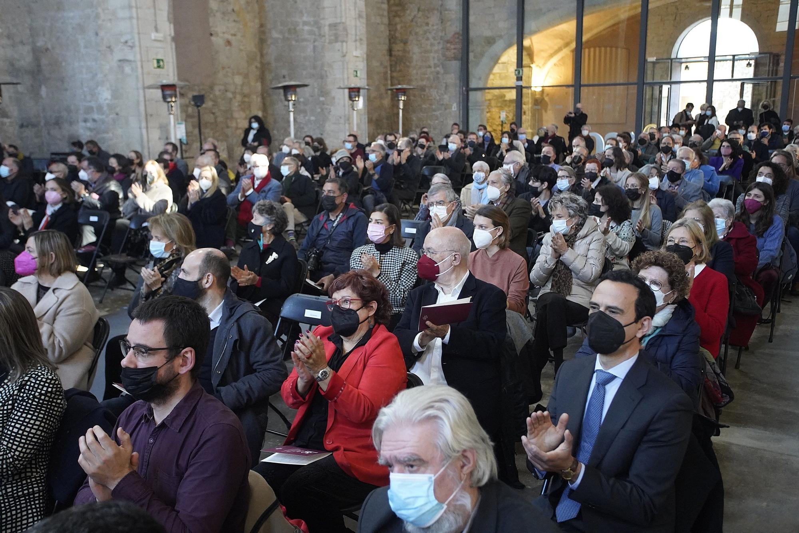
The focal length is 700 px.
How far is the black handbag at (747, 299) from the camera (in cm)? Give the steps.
Edge pixels: (739, 280), (739, 313)
Actual size ≈ 22.9 cm
Apparent size = 313 - 280 = 33 px
Distance = focal length × actual size / apparent size = 700 × 22.9 / 33 = 485.8 cm
